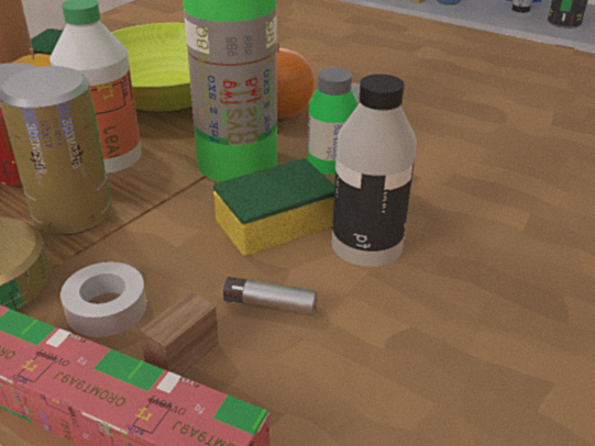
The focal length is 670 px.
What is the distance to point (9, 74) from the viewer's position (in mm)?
569

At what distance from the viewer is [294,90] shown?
2.188ft

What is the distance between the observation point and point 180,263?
0.522m

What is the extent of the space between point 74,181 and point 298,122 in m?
0.270

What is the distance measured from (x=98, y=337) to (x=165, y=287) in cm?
6.4

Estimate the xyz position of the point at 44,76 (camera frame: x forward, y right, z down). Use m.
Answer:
(0.502, -0.191, -0.111)

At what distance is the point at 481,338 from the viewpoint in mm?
463

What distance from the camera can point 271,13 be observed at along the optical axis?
0.536 m

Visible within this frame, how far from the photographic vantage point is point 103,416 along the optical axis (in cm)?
36.0

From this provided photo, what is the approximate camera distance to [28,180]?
0.513 m

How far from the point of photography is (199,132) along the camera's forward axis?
1.945 ft

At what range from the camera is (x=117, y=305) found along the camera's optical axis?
0.455 meters

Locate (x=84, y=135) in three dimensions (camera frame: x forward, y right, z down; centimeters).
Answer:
(50.2, -16.1, -6.6)

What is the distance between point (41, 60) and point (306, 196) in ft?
0.997

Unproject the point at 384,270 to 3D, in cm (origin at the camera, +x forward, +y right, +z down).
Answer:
(51.8, 6.6, 3.7)
